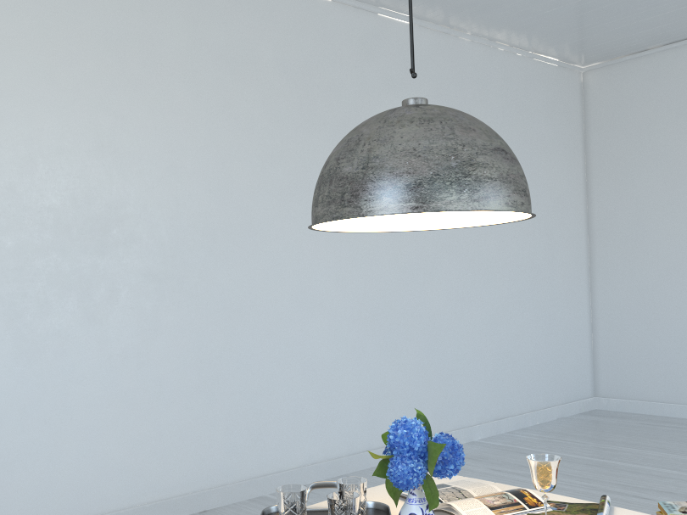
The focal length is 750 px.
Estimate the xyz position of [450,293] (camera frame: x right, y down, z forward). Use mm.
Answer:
(943, 323, 6645)

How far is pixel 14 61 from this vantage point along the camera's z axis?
4.23 metres

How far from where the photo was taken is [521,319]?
24.0 ft

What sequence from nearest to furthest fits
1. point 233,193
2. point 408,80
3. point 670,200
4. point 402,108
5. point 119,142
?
1. point 402,108
2. point 119,142
3. point 233,193
4. point 408,80
5. point 670,200

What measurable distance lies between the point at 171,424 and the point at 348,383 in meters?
1.54

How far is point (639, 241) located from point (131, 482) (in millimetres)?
5641

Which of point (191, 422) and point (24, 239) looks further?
point (191, 422)

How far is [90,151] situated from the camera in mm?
4490

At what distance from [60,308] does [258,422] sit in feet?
5.29

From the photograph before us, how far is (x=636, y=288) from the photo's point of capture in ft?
25.6

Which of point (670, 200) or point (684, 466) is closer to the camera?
point (684, 466)

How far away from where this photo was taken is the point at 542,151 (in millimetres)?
7712

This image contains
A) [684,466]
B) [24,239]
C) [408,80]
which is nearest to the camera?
[24,239]

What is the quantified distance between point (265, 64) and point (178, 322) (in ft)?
6.41

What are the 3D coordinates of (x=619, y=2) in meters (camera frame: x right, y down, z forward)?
(2.27, -2.09, 6.39)

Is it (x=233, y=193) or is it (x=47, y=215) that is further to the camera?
(x=233, y=193)

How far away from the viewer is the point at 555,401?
25.1 ft

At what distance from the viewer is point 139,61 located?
475 cm

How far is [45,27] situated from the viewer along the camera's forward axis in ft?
14.3

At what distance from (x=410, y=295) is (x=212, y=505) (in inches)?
94.9

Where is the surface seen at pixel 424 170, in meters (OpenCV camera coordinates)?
(0.19, -0.20, 1.76)

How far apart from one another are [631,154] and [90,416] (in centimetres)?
600

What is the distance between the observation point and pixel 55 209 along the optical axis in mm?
4322
